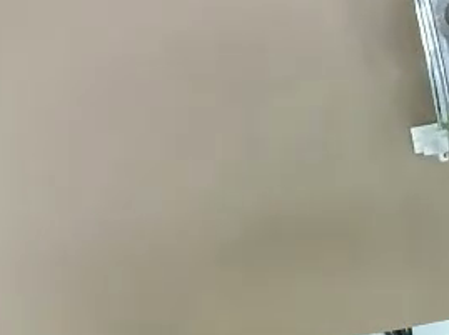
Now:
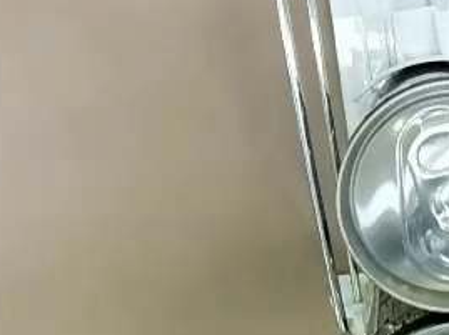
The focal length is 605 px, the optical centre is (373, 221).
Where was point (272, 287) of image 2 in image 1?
[369, 140]
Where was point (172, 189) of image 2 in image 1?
[295, 71]
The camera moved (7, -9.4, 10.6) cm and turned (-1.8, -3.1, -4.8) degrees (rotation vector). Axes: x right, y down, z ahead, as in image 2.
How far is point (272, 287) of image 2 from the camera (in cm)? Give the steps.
In image 1: (369, 140)
Lens distortion: small
With the camera's turn undone = (369, 140) rotated by (1.8, 3.1, 4.8) degrees = (409, 122)
Disparity in y = 122 - 287 = -165 px
Pixels from centre = 122 - 221 = -99 px
Depth = (focal length * move down - pixels from centre * move ahead) / disparity = (605 * (-9.4) - (-99) * 10.6) / (-165) = (-5687 - (-1049.4)) / (-165) = -4637.6 / (-165) = 28.1 cm
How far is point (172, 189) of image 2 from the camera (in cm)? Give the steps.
In image 1: (295, 71)
Lens distortion: too large to triangulate
Estimated depth ~ 26.4 cm
